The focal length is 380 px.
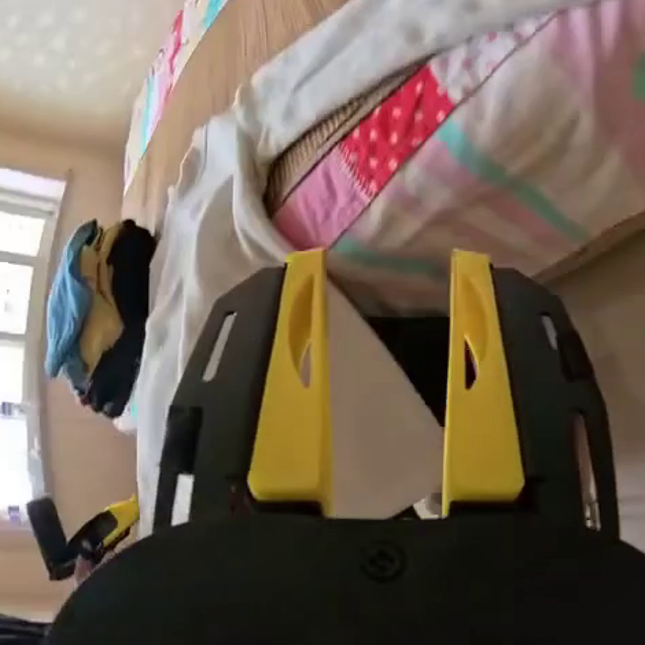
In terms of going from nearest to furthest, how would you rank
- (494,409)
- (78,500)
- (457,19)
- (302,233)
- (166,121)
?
(494,409)
(457,19)
(302,233)
(166,121)
(78,500)

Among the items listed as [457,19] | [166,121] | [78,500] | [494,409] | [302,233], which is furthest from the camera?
[78,500]

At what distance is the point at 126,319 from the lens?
816 mm

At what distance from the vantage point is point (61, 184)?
1882mm

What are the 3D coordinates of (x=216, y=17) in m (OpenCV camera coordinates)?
(-0.339, -0.840, 0.850)

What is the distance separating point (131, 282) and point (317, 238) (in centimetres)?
61.9

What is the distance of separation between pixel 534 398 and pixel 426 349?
1.659 ft

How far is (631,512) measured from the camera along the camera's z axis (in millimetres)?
588

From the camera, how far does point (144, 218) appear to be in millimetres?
1076

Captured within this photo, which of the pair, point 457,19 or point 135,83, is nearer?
point 457,19

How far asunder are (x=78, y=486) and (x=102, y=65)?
2.02 m

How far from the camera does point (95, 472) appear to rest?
1.53 m

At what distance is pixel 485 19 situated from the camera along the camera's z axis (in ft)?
0.69

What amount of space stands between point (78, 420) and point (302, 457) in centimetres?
192.3

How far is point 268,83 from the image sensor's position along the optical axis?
1.285ft

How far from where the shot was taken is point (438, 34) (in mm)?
237

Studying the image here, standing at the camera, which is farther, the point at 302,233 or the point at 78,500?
the point at 78,500

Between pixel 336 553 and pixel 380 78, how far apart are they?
34.2 centimetres

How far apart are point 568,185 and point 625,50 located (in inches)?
6.08

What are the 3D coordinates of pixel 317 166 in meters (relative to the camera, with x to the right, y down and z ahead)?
(-0.007, -0.152, 0.357)

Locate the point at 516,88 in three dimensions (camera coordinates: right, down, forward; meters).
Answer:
(0.142, -0.172, 0.224)

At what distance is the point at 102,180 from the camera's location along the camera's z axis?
6.616ft
